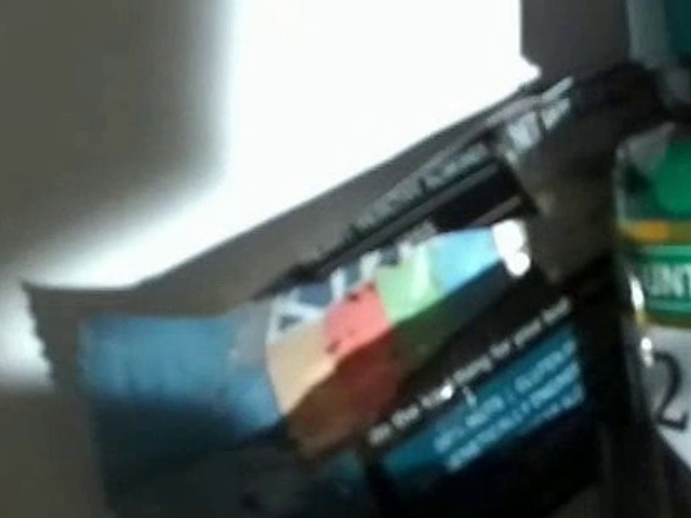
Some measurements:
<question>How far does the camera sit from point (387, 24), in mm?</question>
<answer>191</answer>
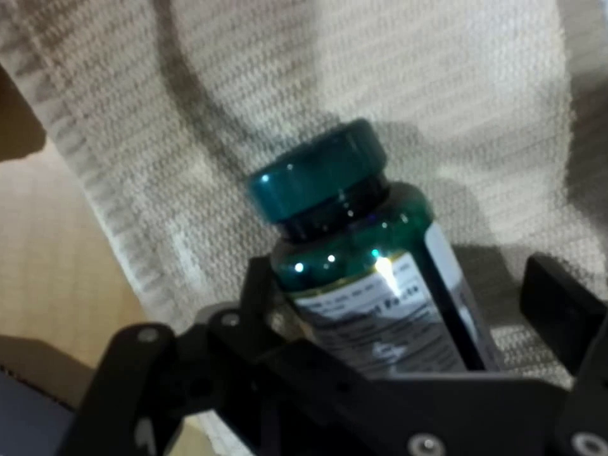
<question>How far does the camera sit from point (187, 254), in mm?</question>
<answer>165</answer>
